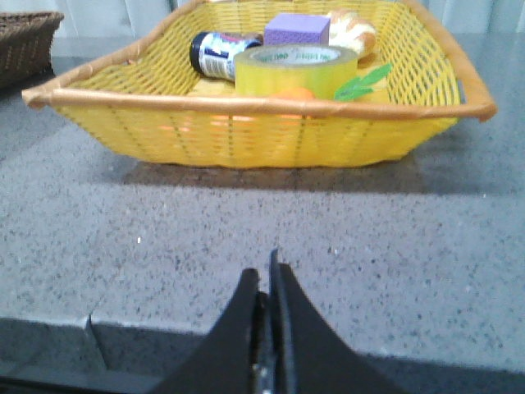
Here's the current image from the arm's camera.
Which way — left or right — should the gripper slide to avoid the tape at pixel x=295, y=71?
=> left
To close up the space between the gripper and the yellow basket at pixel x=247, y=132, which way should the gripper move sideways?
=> left
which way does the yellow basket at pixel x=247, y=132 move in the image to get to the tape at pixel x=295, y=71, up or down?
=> up
